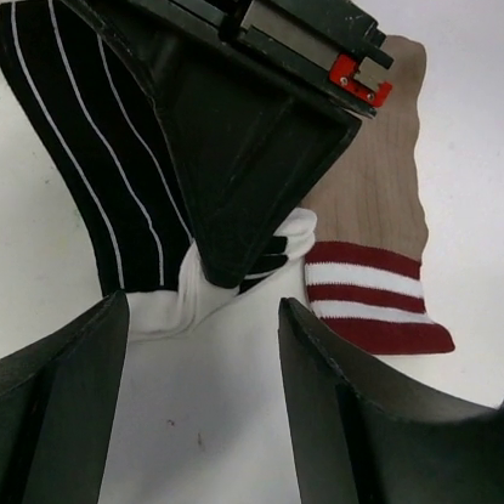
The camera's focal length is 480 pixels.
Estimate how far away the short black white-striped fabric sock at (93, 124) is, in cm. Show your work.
Actual size ≈ 15.6 cm
Edges: (37, 0), (184, 324)
Size in pixels = √((184 − 37)² + (324 − 0)²) = 356 px
Distance = focal length × actual size / size in pixels = 480 × 15.6 / 356 = 21.0 cm
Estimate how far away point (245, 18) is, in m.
0.124
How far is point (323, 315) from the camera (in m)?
0.218
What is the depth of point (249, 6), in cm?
12.2
